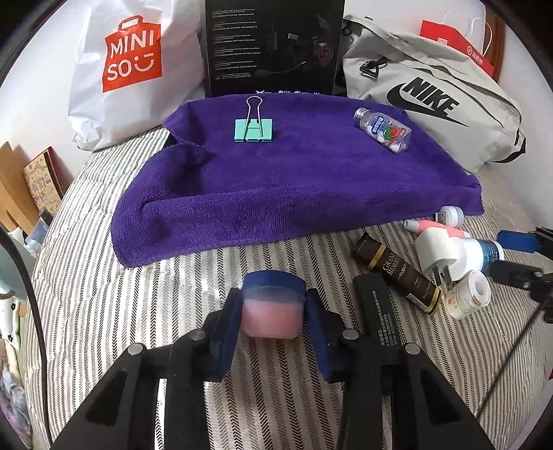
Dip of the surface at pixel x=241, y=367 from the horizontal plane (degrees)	0
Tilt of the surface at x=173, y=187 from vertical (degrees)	22
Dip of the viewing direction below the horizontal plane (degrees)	52
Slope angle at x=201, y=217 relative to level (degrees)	77
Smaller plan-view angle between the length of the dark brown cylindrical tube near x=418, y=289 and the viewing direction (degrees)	50
